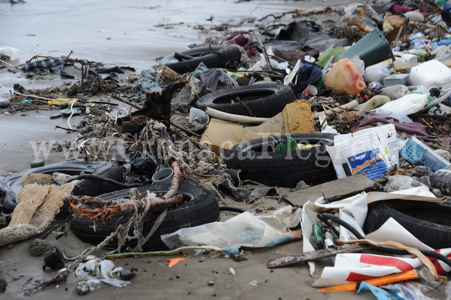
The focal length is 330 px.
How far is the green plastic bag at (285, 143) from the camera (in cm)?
371.5
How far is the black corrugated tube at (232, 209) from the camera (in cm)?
270.3
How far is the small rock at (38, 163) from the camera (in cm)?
365.4
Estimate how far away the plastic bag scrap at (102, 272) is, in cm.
192.9
